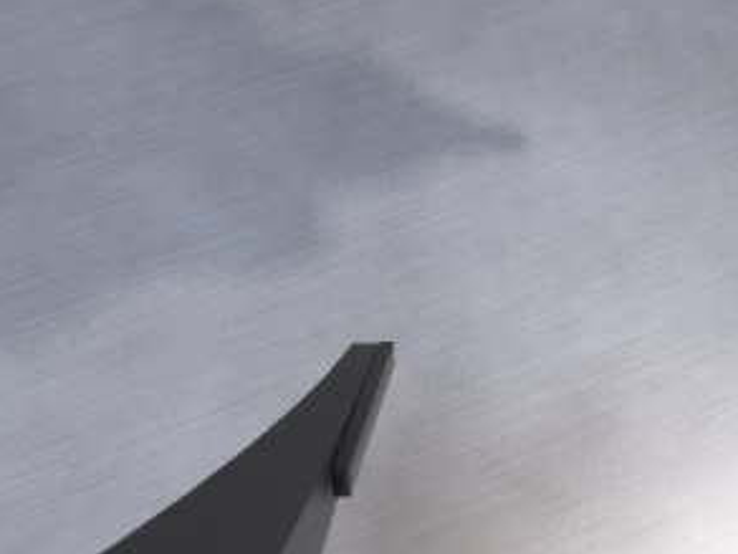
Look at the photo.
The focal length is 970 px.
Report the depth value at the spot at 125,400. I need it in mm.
Approximately 220 millimetres.
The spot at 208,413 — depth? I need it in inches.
Roughly 8.6 inches.
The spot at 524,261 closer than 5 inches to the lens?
No.
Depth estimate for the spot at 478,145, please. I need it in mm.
Looks like 226 millimetres.
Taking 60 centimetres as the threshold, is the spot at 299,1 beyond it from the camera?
No.
